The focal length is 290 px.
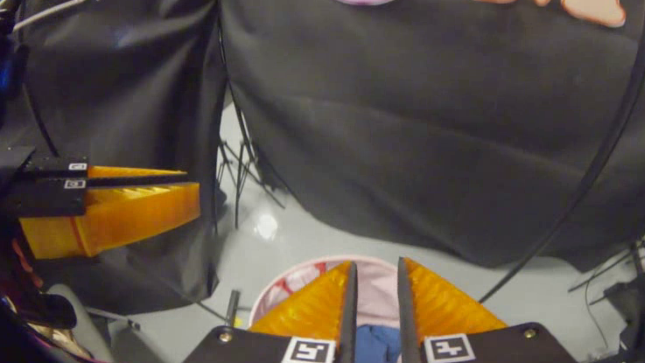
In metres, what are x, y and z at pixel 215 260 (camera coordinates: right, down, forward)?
(-0.491, 0.407, 1.149)

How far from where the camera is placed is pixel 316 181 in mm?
1004

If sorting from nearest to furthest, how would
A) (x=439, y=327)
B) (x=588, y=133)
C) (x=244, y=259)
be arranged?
(x=439, y=327) → (x=588, y=133) → (x=244, y=259)

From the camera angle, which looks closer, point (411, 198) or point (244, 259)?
point (411, 198)

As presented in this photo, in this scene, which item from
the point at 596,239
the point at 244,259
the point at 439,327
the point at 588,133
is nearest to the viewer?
the point at 439,327

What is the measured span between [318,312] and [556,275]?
135.7cm

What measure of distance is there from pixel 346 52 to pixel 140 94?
58.9 centimetres

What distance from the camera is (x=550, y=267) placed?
0.891 m

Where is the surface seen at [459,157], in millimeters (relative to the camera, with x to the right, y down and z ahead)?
(347, -63, 642)

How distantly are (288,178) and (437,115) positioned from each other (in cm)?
65.2

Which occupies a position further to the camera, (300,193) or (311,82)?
(300,193)

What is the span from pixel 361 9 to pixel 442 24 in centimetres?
19.5

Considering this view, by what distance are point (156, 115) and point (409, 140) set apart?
28.77 inches

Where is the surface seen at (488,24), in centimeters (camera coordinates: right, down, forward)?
(31.4, -34.6, 38.6)

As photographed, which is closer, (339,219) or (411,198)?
(411,198)

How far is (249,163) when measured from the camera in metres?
1.116

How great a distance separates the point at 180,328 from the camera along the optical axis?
3.168ft

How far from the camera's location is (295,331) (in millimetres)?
89

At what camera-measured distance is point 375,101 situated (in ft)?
2.184

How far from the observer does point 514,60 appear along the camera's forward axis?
1.335 feet

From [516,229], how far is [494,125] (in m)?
0.431

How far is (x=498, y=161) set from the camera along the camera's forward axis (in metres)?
0.586

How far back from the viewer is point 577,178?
1.553ft
